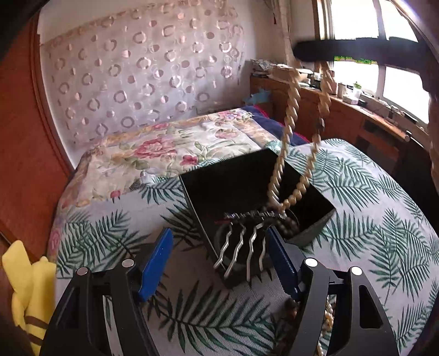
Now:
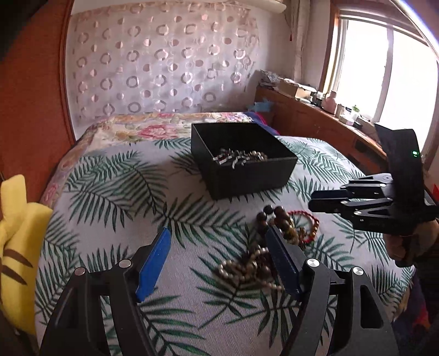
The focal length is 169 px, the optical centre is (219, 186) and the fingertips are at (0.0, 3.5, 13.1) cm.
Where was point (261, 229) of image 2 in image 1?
[290, 319]
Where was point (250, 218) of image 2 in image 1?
[276, 305]
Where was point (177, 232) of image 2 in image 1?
[191, 337]
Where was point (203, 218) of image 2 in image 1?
[218, 317]
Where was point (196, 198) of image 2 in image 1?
[204, 288]
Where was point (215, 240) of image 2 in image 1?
[236, 342]
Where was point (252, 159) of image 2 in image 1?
[271, 221]
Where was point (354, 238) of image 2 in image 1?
[390, 284]
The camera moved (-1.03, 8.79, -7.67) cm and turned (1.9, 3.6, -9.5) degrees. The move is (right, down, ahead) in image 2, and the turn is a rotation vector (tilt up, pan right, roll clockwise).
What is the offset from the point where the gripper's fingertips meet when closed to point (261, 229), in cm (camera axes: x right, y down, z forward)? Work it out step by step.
Same point in image 1: (290, 319)
Lens distortion: too large to triangulate
Depth by eye ≈ 18.5 cm
Right of the camera ≈ 4.8 cm
Down from the camera ≈ 4.9 cm
Offset = (right, down, depth) - fingertips = (4.8, 4.9, 18.5) - (0.0, 3.5, 13.1) = (4.8, 1.4, 5.4) cm
If I closed now, would that point be between the fingertips? no
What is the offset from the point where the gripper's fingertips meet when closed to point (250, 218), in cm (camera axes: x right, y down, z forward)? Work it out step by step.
Same point in image 1: (276, 305)
Lens distortion: too large to triangulate
Depth by eye ≈ 20.4 cm
Right of the camera = (x - centre x) * depth / focal length = (250 - 219) * 20.4 / 169 = 3.7 cm
Down from the camera = (y - centre y) * depth / focal length = (218 - 186) * 20.4 / 169 = 3.9 cm
Offset = (right, down, depth) - fingertips = (3.7, 3.9, 20.4) - (0.0, 3.5, 13.1) = (3.7, 0.4, 7.3) cm
If I closed now, would that point be between the fingertips? no
